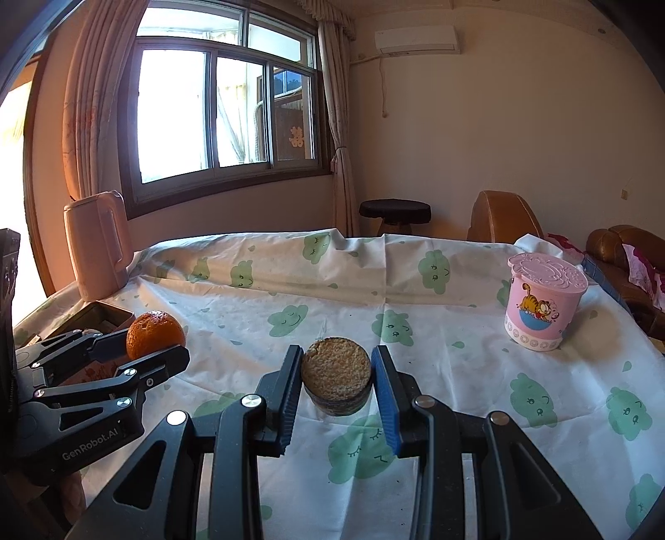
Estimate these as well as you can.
Question: how far away is pixel x=449, y=342 from the camera in this shot
Use inches. Just the number.
Answer: 9.6

Question: Let me know the depth of the cartoon cup at x=542, y=301. Use inches. Just the number.
Answer: 7.5

Question: What depth would a depth sensor at the camera report for pixel x=157, y=281 in inches? Just the number.
Answer: 15.5

Question: Quick one: depth of the round brown cut-topped fruit at x=336, y=371 in inches? Just the number.
Answer: 4.3

Question: Pixel x=401, y=416 is less than 1.9in from camera, true?
Answer: no

Question: How far is pixel x=500, y=194 from where the picture was taken in inches? Just the number.
Answer: 43.6

Question: Is pixel x=501, y=279 less than 6in out from the lens?
Answer: no

